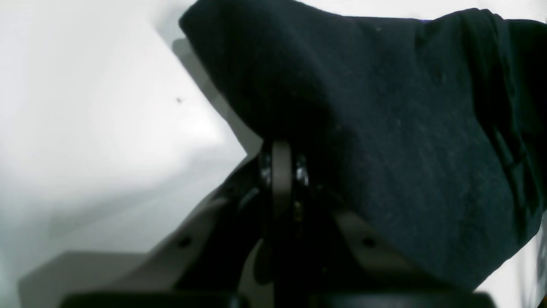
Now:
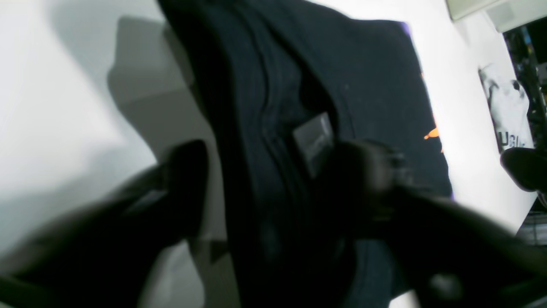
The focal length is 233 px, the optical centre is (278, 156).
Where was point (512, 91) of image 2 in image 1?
out of view
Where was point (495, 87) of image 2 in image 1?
out of view
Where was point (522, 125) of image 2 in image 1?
out of view
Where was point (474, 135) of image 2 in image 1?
out of view
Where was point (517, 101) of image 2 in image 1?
out of view
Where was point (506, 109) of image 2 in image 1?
out of view
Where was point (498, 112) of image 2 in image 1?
out of view
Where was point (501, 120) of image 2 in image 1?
out of view
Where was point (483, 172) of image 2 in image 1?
out of view
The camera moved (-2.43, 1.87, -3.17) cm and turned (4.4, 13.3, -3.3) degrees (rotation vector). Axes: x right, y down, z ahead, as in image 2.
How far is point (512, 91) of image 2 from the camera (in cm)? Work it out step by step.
In image 1: out of view, so can't triangulate
Estimated depth: about 57.2 cm
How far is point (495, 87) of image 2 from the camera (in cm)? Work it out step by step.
In image 1: out of view, so can't triangulate
Estimated depth: about 55.9 cm
